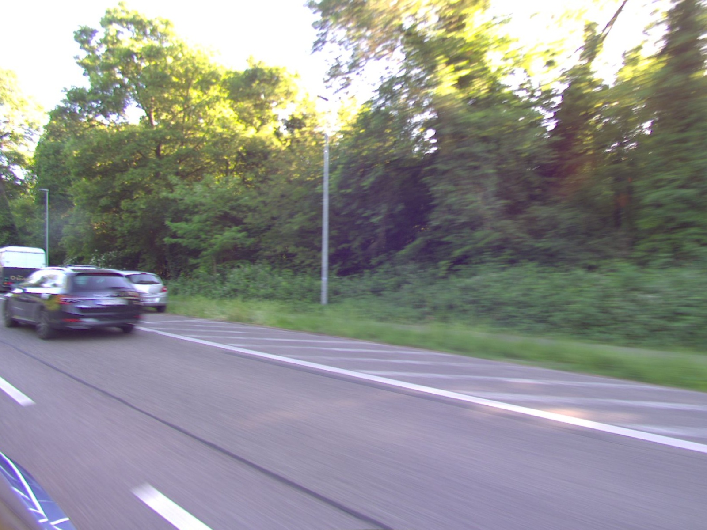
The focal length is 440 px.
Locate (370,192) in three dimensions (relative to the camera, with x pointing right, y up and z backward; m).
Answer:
(0.79, 3.28, -20.57)

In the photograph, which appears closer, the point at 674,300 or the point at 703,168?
the point at 674,300

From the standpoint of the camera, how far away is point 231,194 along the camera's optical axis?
87.6ft

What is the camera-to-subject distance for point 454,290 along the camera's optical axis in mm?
15267

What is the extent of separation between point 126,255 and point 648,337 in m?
34.7

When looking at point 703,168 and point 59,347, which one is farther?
point 703,168

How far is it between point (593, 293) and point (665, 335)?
1.79 m

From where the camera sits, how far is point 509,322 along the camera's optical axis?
12.5 m

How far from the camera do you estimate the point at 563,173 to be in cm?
2479

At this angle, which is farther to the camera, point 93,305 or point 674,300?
point 674,300

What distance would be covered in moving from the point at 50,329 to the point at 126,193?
25.3 metres

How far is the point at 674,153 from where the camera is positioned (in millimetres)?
13680

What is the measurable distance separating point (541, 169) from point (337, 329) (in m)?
19.5

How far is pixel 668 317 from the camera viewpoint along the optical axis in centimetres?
978

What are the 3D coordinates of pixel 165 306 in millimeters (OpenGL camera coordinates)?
(-3765, -817, -9047)

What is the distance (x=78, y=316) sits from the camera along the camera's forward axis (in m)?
8.09

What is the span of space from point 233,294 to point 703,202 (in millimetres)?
19302

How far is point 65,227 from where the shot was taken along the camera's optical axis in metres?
43.2

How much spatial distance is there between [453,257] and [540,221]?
372cm

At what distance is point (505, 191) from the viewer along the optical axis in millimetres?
19321

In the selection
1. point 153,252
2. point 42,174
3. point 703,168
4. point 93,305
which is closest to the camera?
point 93,305

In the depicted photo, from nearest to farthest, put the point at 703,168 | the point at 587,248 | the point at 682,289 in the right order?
the point at 682,289, the point at 703,168, the point at 587,248

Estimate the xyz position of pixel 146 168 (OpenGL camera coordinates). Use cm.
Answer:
(-1330, 604, -2909)
